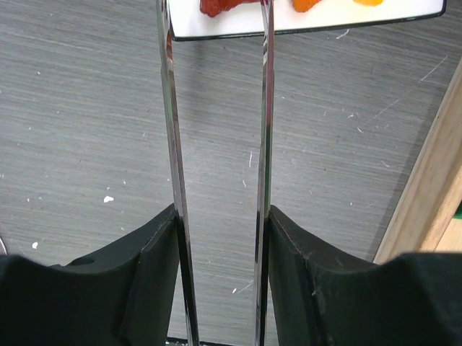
1. How far ahead along the tool axis is the white plate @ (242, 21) from the TCP?
Options: 7.7 centimeters | 15.2 centimeters | 10.8 centimeters | 5.5 centimeters
15.2 centimeters
2. How far ahead of the fingertips is the food @ (212, 11), measured along the gripper's pointing direction?
Options: 5.7 centimeters | 3.6 centimeters | 9.0 centimeters | 14.3 centimeters
14.3 centimeters
3. I'm aiming for the white plate: left or right from here?
Options: left | right
right
